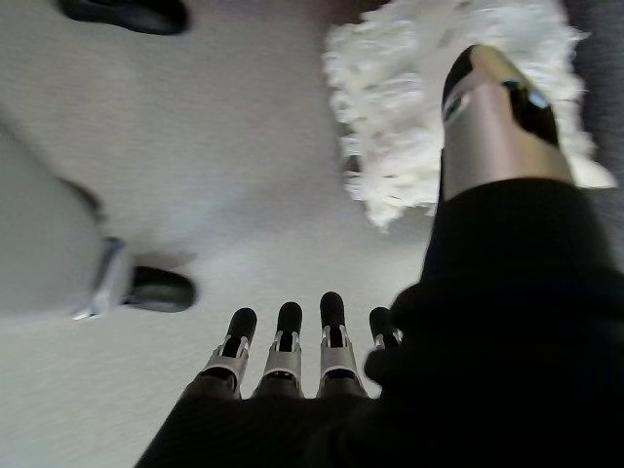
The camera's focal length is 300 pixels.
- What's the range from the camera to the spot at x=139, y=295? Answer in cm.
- 44.7 cm
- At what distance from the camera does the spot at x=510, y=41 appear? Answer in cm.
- 34.5 cm
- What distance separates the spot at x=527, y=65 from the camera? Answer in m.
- 0.339 m
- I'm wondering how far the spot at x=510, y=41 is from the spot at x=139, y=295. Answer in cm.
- 58.7 cm
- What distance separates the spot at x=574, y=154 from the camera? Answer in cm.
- 37.0 cm
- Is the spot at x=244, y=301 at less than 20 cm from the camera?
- no
